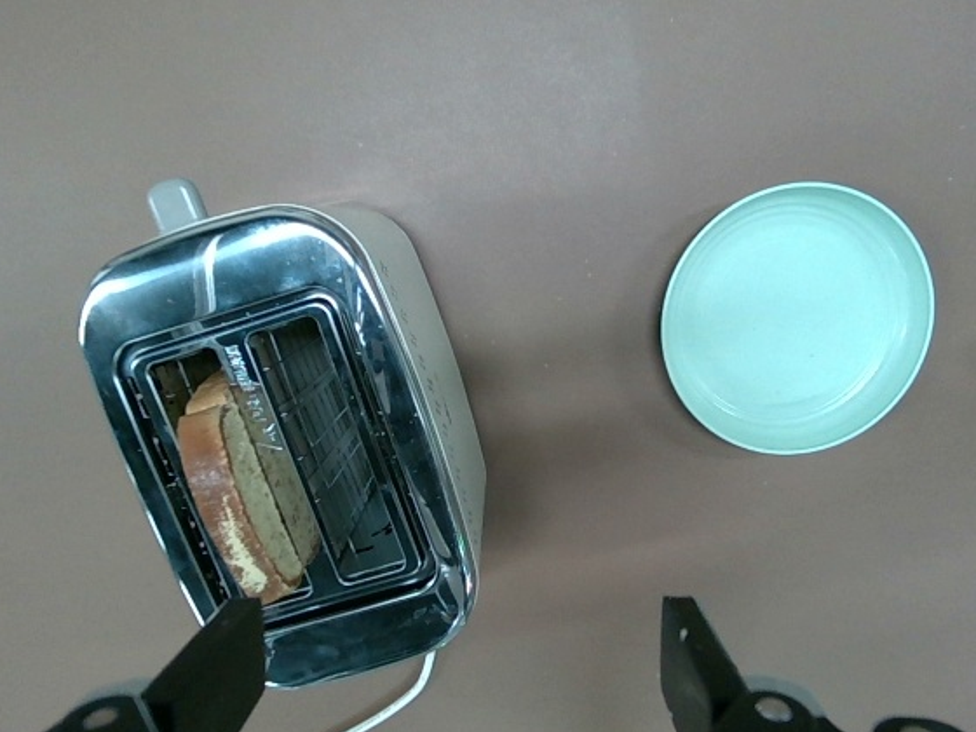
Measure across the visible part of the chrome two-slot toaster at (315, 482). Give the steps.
True size ≈ 24.3 cm
Edge pixels: (220, 216), (380, 664)
Size in pixels = √((380 − 220)² + (664 − 216)²) = 476 px
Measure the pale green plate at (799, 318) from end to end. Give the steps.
True size ≈ 20.0 cm
Edge pixels: (697, 418), (897, 219)
Size in pixels = √((897 − 697)² + (418 − 219)²) = 282 px
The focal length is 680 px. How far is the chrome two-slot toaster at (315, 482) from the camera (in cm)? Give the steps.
Distance = focal length × true size / size in pixels = 680 × 24.3 / 476 = 34.7 cm
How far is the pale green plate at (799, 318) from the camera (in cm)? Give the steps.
Distance = focal length × true size / size in pixels = 680 × 20.0 / 282 = 48.2 cm
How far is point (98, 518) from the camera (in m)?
0.538
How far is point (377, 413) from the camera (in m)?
0.333
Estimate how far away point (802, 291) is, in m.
0.501
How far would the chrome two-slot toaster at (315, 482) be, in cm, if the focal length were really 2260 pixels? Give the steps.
Distance = focal length × true size / size in pixels = 2260 × 24.3 / 476 = 115.4 cm
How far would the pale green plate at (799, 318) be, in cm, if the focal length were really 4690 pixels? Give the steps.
Distance = focal length × true size / size in pixels = 4690 × 20.0 / 282 = 332.6 cm
